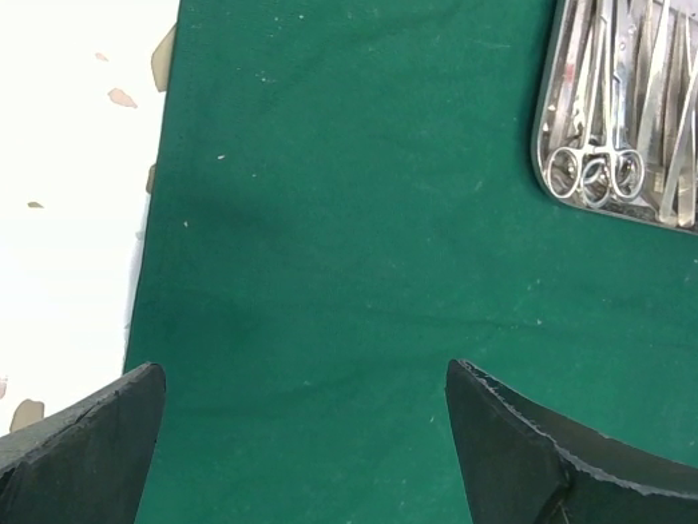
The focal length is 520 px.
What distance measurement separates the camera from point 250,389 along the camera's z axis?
0.235m

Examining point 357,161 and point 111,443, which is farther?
point 357,161

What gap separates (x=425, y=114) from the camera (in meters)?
0.258

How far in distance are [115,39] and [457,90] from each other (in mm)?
158

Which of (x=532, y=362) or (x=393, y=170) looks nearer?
(x=393, y=170)

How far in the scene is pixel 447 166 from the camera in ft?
0.877

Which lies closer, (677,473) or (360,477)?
(677,473)

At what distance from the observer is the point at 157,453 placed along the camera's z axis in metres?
0.220

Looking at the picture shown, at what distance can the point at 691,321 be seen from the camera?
0.382 metres

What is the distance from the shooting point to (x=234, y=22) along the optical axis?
0.211 metres

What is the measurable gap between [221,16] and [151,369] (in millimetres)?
146

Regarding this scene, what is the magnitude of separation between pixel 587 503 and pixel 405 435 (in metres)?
0.218

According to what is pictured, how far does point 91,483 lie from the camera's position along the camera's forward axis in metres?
0.097

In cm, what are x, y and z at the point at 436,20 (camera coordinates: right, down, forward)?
(4.2, -11.5, 25.3)

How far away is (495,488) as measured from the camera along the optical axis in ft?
0.347

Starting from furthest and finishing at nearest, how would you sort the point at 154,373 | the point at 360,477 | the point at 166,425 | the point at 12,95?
the point at 360,477, the point at 166,425, the point at 12,95, the point at 154,373

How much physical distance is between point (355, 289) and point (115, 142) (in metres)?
0.122

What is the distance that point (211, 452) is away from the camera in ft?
0.759

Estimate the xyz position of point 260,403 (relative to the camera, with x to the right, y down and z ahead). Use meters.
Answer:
(-0.041, 0.065, 0.238)

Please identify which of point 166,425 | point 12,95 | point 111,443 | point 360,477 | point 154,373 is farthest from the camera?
point 360,477

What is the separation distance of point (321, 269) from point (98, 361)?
10.3 centimetres

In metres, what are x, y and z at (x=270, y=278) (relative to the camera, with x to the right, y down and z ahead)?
(-0.035, 0.008, 0.233)

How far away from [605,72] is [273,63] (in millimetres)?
197
